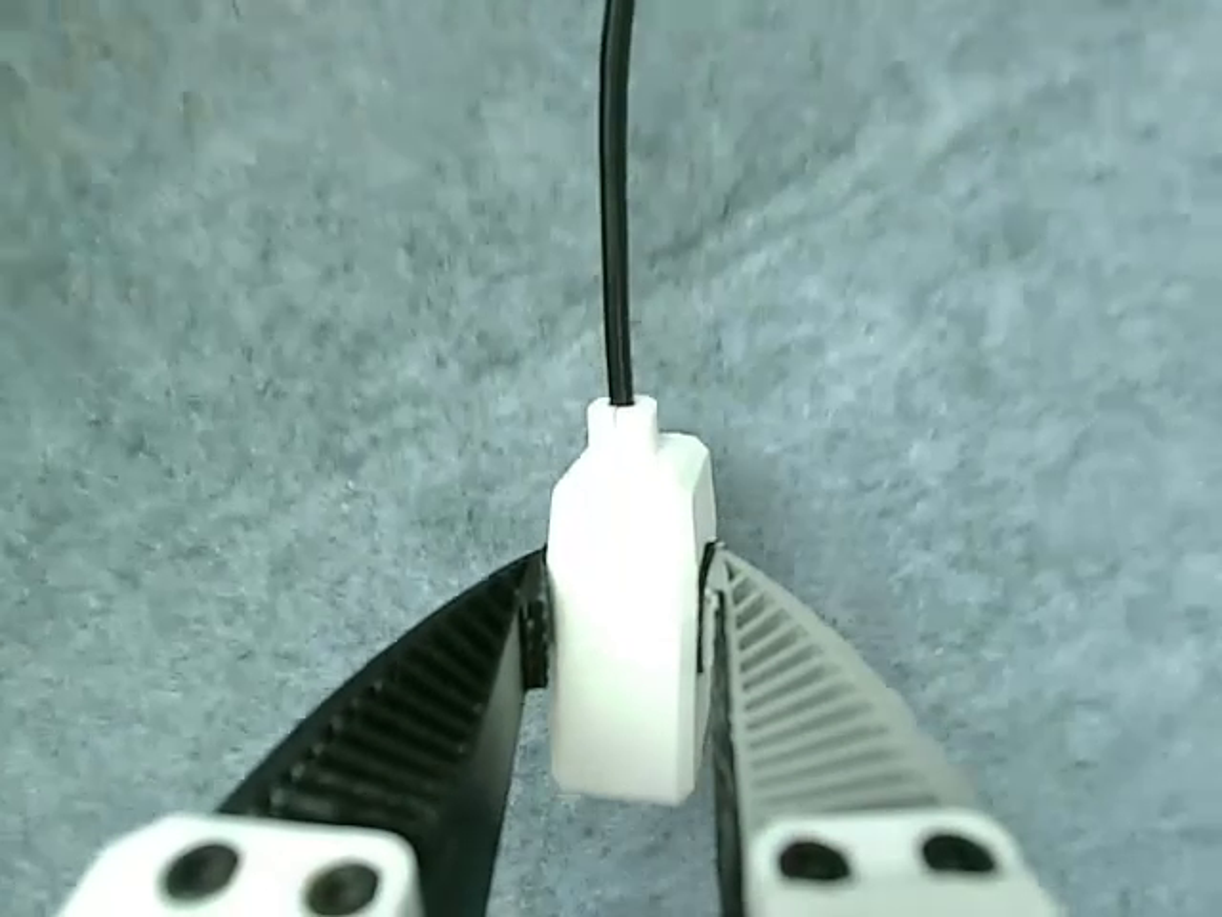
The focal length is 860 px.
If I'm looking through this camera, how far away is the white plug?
I'd say 12.6 cm.
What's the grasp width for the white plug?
My estimate is 2.2 cm.
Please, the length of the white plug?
Probably 6.1 cm.
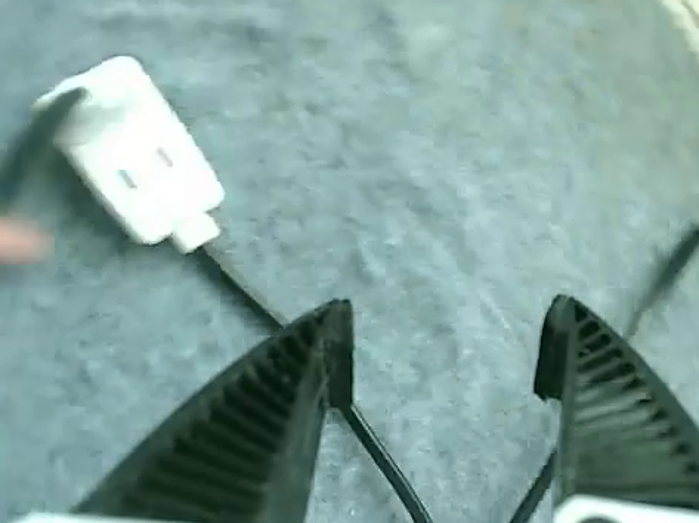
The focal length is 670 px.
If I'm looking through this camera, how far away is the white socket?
I'd say 18.7 cm.
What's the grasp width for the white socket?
My estimate is 3.1 cm.
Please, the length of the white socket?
Probably 5.9 cm.
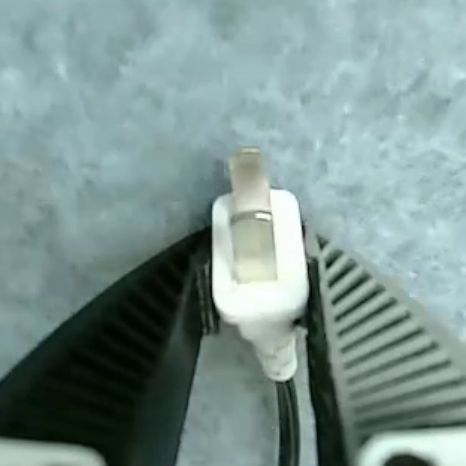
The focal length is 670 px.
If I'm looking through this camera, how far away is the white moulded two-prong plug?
I'd say 10.5 cm.
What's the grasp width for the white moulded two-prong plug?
My estimate is 1.5 cm.
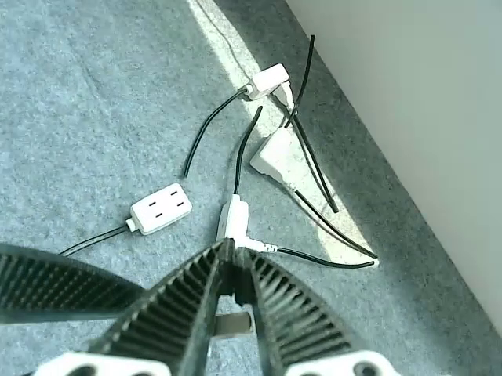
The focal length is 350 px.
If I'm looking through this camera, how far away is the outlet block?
I'd say 29.1 cm.
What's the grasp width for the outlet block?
My estimate is 2.9 cm.
